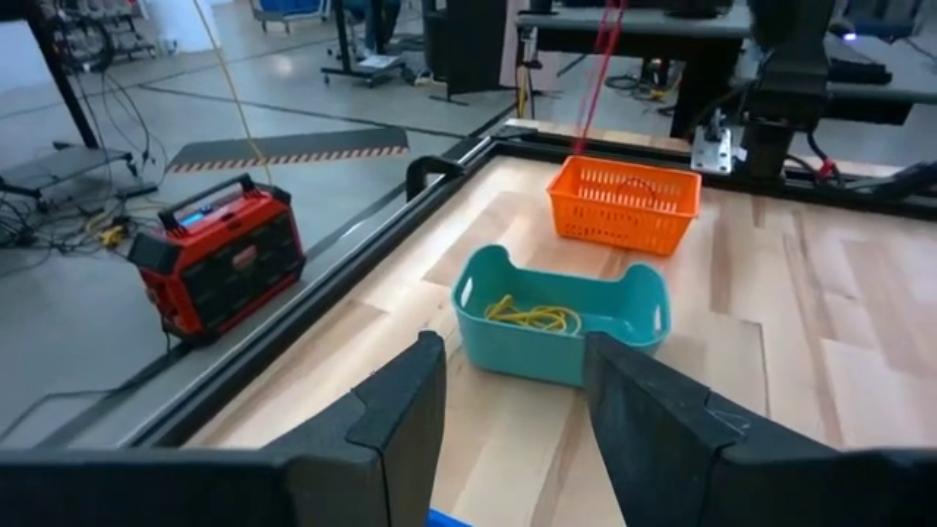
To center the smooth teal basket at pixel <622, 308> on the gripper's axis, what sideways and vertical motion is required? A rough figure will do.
0.11 metres to the right and 0.11 metres down

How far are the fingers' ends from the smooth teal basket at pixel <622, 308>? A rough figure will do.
0.31 metres

